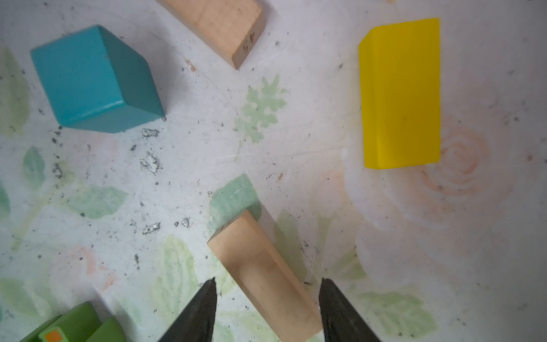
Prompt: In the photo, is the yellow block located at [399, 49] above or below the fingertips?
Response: above

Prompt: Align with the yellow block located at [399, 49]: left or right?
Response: right

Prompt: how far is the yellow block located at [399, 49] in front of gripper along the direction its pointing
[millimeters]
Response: 40

